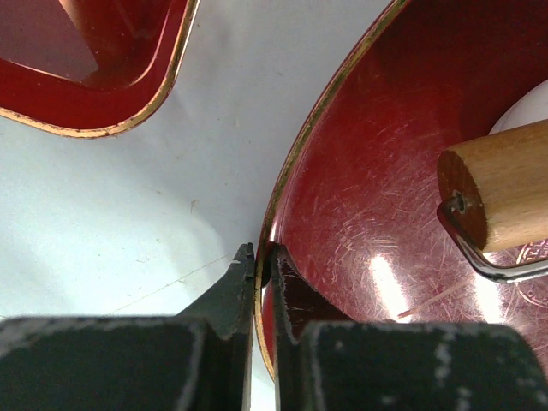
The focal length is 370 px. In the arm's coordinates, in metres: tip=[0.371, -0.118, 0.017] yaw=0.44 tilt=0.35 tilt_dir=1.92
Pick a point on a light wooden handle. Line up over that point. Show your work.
Light wooden handle: pixel (538, 175)
Where the gripper would land: (265, 246)
Error right in the picture ≈ 0.063 m
Error up in the picture ≈ 0.053 m
Picture right, in the arm's axes = (cos(yaw), sin(yaw)) = (cos(0.44), sin(0.44)) = (0.905, 0.426)
Picture up, in the arm's axes = (-sin(yaw), cos(yaw)) = (-0.426, 0.905)
Move = error right × picture right + error up × picture up = 0.063 × (0.905, 0.426) + 0.053 × (-0.426, 0.905) = (0.034, 0.075) m
New position = tip + move = (0.371, -0.118) + (0.034, 0.075) = (0.405, -0.043) m
Distance to move = √(0.034² + 0.075²) = 0.082 m
Lined up already (within 0.02 m)? 0.082 ≥ 0.02, so no
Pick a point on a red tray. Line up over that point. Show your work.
Red tray: pixel (63, 64)
Where the gripper would land: (265, 246)
Error right in the picture ≈ -0.062 m
Error up in the picture ≈ 0.072 m
Picture right, in the arm's axes = (cos(yaw), sin(yaw)) = (cos(0.44), sin(0.44)) = (0.905, 0.426)
Picture up, in the arm's axes = (-sin(yaw), cos(yaw)) = (-0.426, 0.905)
Move = error right × picture right + error up × picture up = -0.062 × (0.905, 0.426) + 0.072 × (-0.426, 0.905) = (-0.087, 0.039) m
New position = tip + move = (0.371, -0.118) + (-0.087, 0.039) = (0.284, -0.079) m
Distance to move = √((-0.087)² + 0.039²) = 0.095 m
Lined up already (within 0.02 m)? 0.095 ≥ 0.02, so no
